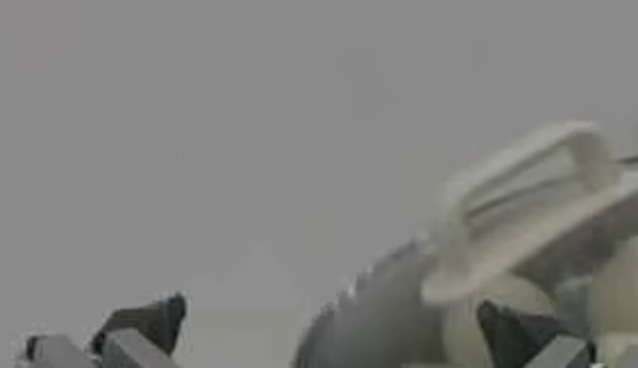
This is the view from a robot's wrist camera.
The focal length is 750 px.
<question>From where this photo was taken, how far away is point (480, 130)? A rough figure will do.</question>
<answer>It's 76 cm away.</answer>
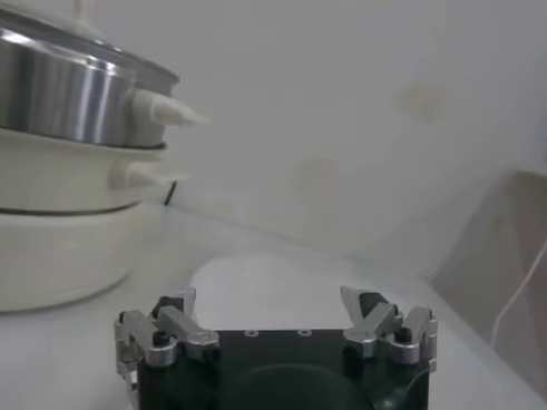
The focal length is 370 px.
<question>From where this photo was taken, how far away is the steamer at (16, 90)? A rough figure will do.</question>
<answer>It's 23 cm away.</answer>
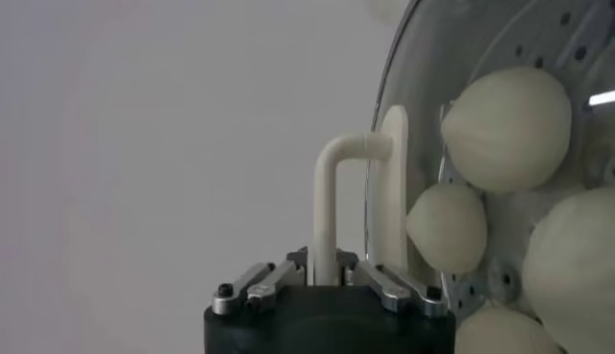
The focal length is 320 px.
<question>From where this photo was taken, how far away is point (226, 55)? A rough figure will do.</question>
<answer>It's 52 cm away.</answer>
